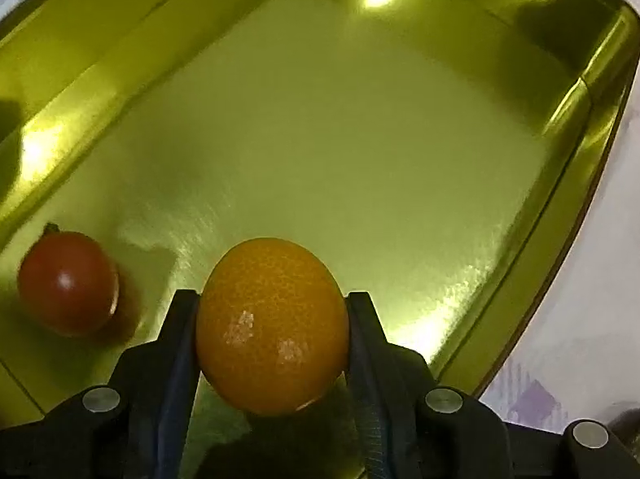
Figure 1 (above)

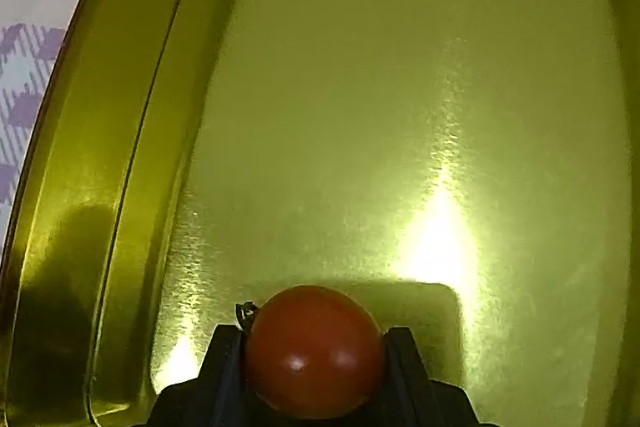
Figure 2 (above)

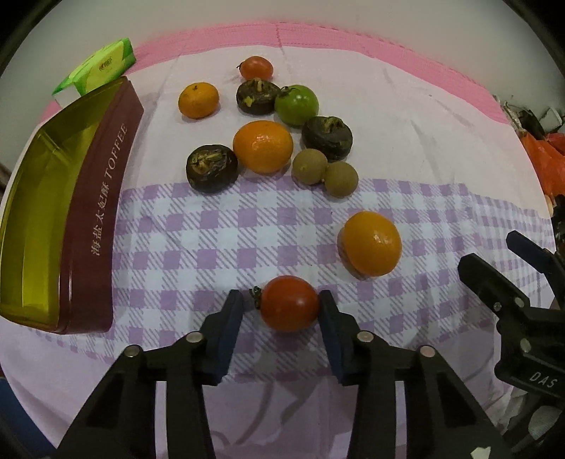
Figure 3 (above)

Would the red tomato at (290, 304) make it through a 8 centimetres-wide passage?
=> Yes.
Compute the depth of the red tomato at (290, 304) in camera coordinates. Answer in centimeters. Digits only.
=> 10.4
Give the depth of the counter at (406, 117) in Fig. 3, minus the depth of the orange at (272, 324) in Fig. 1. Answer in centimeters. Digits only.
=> 9.2
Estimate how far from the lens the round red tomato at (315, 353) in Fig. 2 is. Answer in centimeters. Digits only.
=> 10.2
